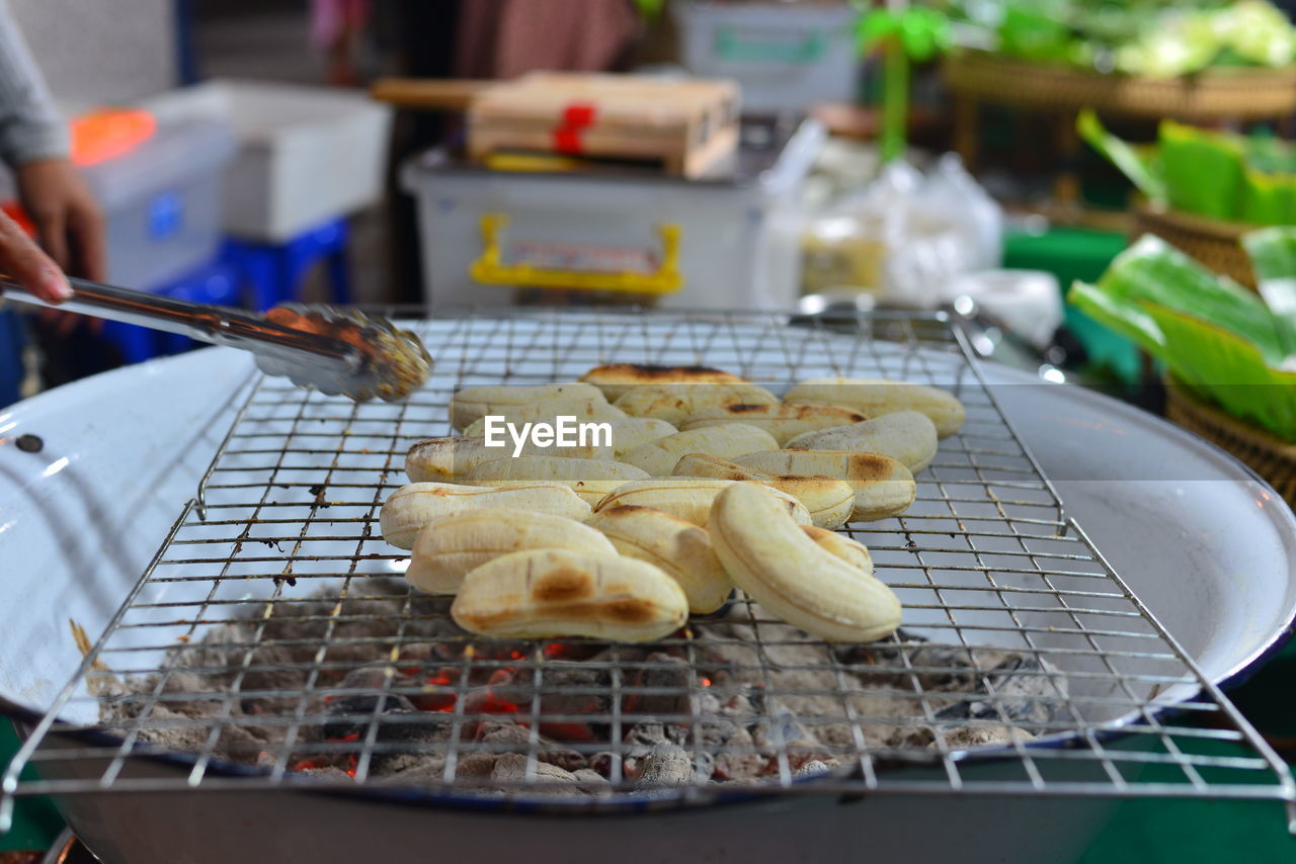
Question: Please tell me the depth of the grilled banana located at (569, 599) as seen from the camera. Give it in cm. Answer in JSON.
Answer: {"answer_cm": 77.2}

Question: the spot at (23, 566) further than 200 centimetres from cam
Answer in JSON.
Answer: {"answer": false}

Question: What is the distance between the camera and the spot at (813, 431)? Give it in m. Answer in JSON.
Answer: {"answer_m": 0.902}

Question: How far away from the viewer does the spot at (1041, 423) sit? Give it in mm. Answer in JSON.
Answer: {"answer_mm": 996}

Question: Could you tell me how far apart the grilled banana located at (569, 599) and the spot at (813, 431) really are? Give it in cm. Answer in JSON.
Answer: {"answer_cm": 20.1}

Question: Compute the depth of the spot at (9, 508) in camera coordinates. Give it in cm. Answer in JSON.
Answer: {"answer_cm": 87.9}

